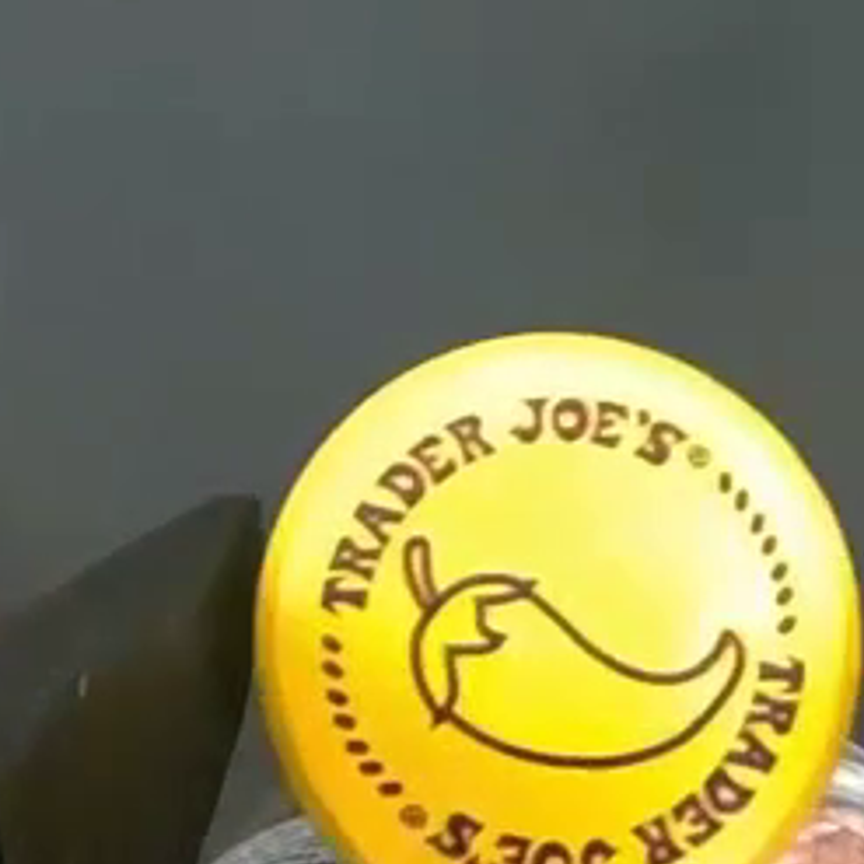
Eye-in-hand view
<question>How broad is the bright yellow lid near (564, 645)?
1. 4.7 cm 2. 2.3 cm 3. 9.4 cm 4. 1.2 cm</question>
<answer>1</answer>
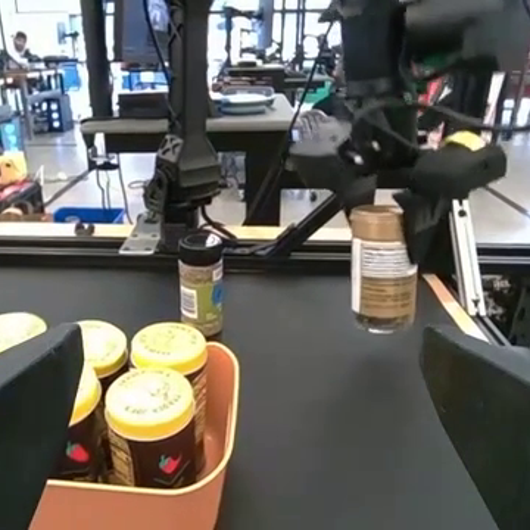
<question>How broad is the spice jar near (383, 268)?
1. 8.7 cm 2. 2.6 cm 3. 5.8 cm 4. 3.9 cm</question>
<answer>3</answer>
